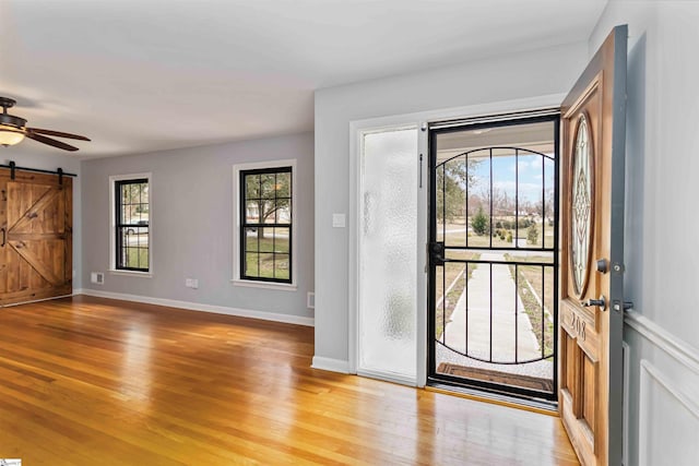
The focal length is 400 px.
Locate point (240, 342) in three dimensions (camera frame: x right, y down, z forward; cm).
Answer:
(-115, 116, 423)

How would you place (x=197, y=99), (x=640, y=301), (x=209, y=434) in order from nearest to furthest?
1. (x=640, y=301)
2. (x=209, y=434)
3. (x=197, y=99)

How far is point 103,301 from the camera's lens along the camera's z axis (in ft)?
20.8

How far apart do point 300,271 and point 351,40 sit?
311cm

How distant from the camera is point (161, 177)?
6129 millimetres

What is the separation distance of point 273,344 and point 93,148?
14.0 ft

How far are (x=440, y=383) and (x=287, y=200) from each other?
3.12m

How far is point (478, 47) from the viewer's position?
2.65 meters

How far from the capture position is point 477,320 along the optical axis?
140 inches

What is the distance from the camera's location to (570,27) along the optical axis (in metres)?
2.39

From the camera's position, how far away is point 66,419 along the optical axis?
250cm

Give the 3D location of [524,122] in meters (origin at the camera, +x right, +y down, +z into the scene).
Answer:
(1.23, -0.78, 2.80)

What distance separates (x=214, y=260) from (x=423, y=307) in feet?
12.0

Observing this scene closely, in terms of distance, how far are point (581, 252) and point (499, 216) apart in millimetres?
1148

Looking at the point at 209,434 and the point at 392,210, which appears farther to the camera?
the point at 392,210

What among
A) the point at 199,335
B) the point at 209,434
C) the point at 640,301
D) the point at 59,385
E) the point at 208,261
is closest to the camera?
the point at 640,301

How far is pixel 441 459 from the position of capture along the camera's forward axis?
2123 millimetres

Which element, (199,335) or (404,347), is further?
(199,335)

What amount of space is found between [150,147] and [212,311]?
102 inches

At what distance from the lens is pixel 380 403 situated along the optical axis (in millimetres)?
2771

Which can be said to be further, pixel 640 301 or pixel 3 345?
pixel 3 345

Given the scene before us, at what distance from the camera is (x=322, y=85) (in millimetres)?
3344

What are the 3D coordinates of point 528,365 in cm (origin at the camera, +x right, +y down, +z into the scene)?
(146, 108, 327)
